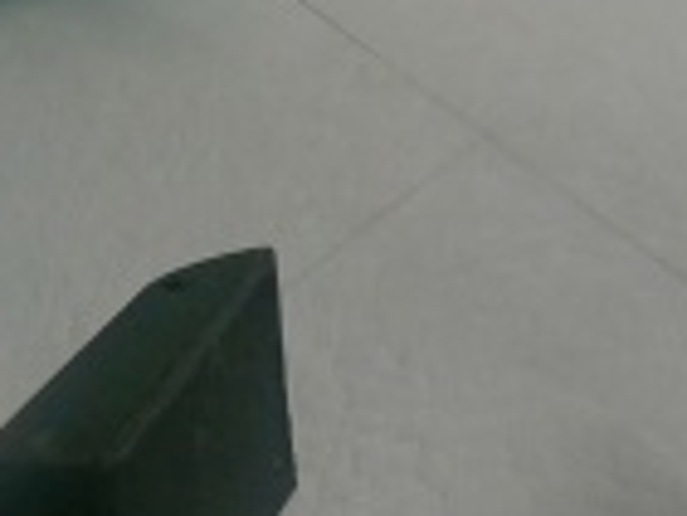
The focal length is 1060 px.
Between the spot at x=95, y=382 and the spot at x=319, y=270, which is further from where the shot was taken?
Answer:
The spot at x=319, y=270
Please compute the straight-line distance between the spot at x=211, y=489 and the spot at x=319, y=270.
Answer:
About 0.076 m
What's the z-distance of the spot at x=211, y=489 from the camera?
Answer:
About 0.085 m
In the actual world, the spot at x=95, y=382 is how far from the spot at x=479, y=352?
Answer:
About 0.078 m
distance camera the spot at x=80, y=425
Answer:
About 0.074 m
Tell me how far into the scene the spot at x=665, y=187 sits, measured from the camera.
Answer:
About 0.162 m
